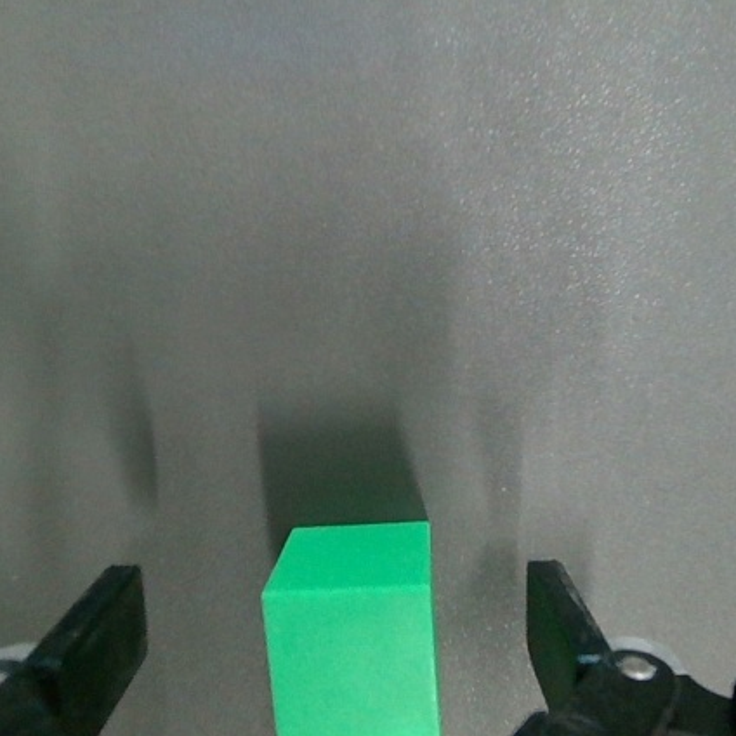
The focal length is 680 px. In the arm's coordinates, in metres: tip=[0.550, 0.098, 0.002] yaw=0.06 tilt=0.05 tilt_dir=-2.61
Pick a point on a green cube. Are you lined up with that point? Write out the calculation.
Green cube: pixel (354, 634)
Going straight down, the gripper lands at: (338, 609)
Error right in the picture: about 0.007 m
Error up in the picture: about 0.011 m (as if seen from straight overhead; perspective puts the point's pixel below the landing spot)
Picture right, in the arm's axes = (cos(yaw), sin(yaw)) = (cos(0.06), sin(0.06)) = (0.998, 0.060)
Picture up, in the arm's axes = (-sin(yaw), cos(yaw)) = (-0.060, 0.998)
Move = error right * picture right + error up * picture up = 0.007 * (0.998, 0.060) + 0.011 * (-0.060, 0.998) = (0.006, 0.011) m
New position = tip + move = (0.550, 0.098) + (0.006, 0.011) = (0.556, 0.109) m
Distance to move = sqrt(0.006^2 + 0.011^2) = 0.013 m
Lined up (within 0.02 m)? 0.013 < 0.02, so yes
